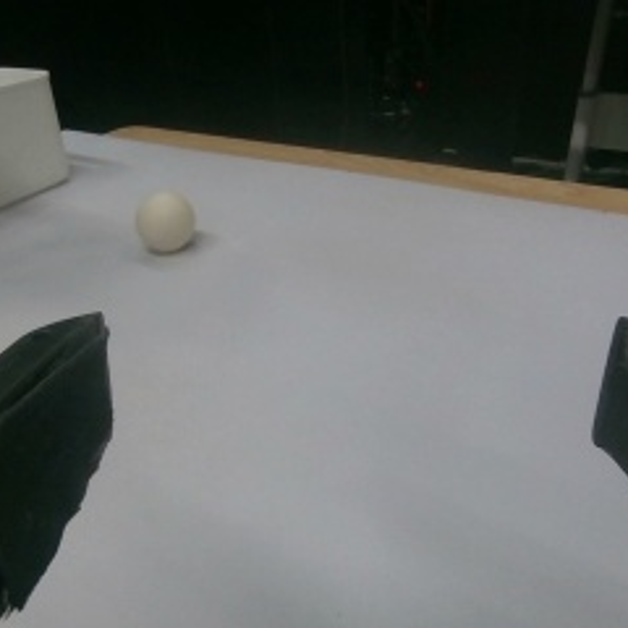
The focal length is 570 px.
The white ball seen at (163,221) — how wide is it in reality, in inches? Digits only. Answer: 1.5
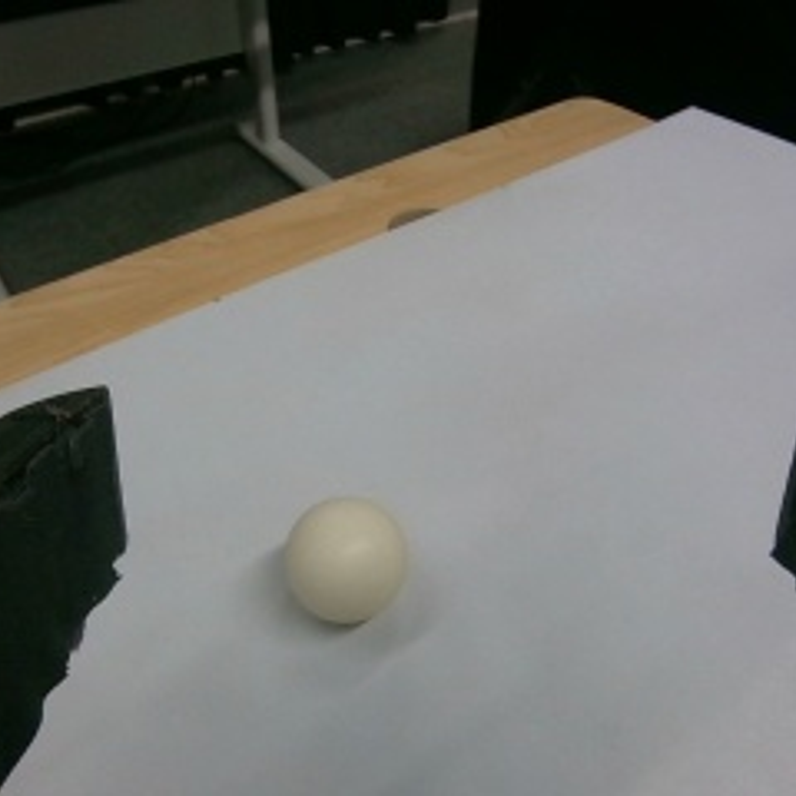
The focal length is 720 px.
The white ping-pong ball — how wide is it in reality, in inches? Digits only. Answer: 1.4
